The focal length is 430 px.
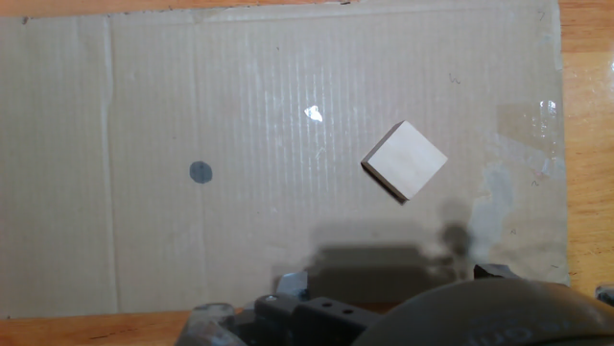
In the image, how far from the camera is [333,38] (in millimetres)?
418

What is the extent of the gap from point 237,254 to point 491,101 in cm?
28.6

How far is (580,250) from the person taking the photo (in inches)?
16.68

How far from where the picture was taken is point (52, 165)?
1.379 ft

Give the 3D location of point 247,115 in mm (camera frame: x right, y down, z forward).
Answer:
(-64, -58, 420)

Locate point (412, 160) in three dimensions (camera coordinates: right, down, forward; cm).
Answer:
(8.4, -1.3, 36.8)

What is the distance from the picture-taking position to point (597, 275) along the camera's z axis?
424 millimetres

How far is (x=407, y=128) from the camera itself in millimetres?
368

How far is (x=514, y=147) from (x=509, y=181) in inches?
1.28

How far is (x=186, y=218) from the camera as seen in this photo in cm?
42.2

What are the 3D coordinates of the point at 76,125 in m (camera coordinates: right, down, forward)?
(-0.228, -0.048, 0.420)

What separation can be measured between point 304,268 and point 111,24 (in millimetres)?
299

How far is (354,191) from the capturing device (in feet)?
1.38

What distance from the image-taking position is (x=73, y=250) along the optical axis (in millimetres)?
423

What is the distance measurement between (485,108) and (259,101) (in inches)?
8.57

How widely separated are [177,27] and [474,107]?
0.966ft

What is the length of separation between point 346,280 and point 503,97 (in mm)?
231

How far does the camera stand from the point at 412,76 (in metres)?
0.42
